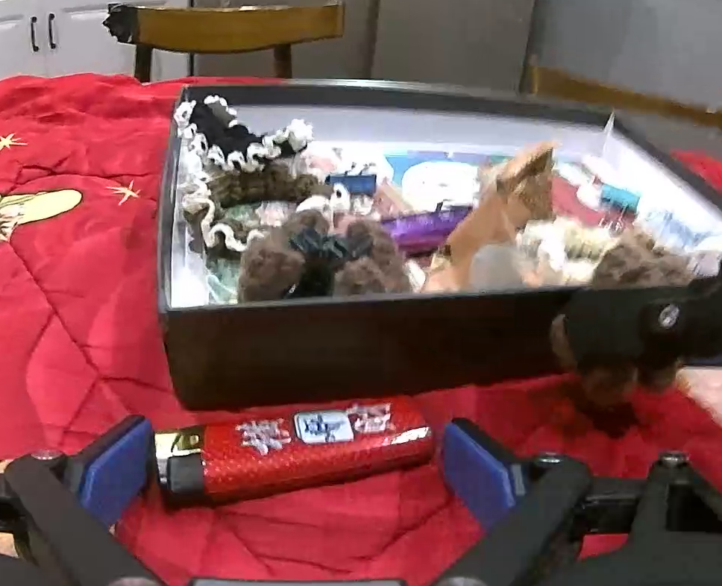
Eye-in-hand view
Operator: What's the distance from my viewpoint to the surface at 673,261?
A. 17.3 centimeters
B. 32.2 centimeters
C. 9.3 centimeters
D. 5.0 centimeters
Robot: A
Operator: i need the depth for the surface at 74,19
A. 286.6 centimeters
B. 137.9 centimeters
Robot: B
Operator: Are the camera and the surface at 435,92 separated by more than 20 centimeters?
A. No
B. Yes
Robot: B
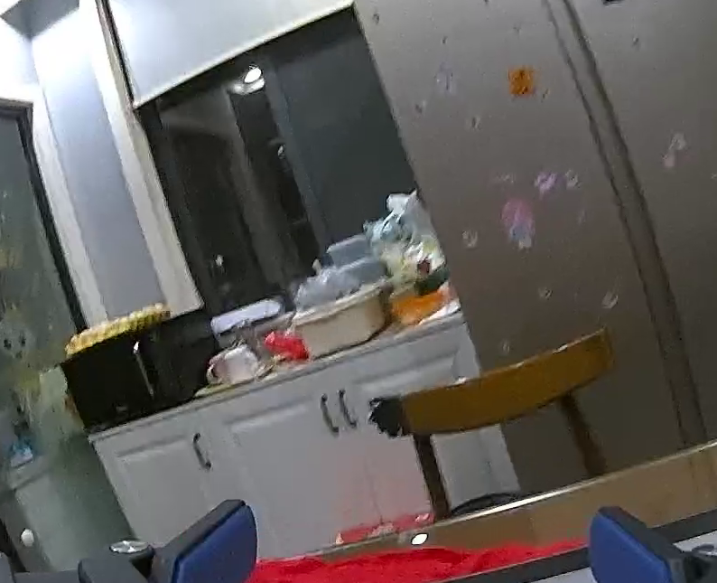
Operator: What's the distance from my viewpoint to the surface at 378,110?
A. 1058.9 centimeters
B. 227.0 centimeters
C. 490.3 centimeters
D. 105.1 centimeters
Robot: B
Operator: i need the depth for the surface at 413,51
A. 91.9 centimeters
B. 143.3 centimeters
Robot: B
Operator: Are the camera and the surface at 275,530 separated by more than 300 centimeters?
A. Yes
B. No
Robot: B
